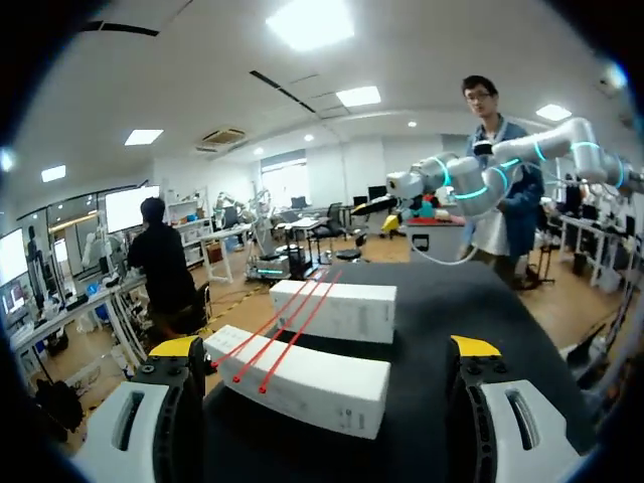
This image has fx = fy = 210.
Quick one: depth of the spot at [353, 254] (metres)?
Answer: approximately 2.48 m
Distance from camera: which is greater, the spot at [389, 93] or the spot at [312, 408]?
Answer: the spot at [389, 93]
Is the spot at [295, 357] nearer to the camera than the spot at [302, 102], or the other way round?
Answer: the spot at [295, 357]
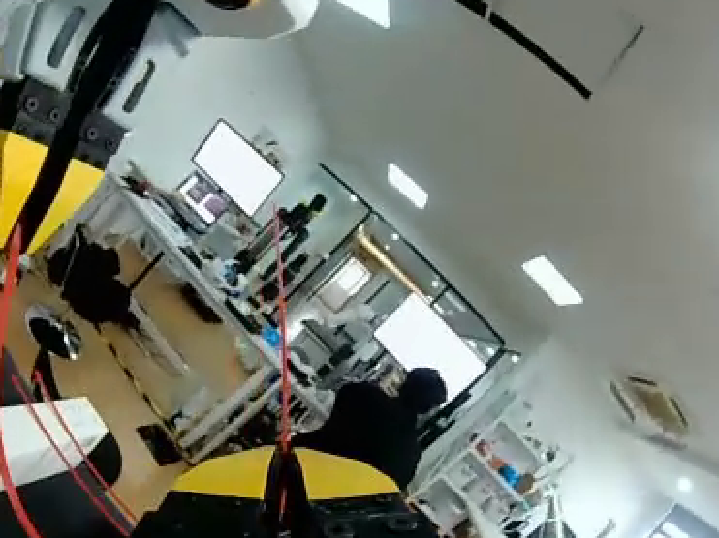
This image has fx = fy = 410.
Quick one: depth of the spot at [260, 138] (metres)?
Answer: approximately 4.49 m
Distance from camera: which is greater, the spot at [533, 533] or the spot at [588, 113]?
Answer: the spot at [533, 533]
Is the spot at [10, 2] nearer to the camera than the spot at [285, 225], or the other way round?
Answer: the spot at [10, 2]
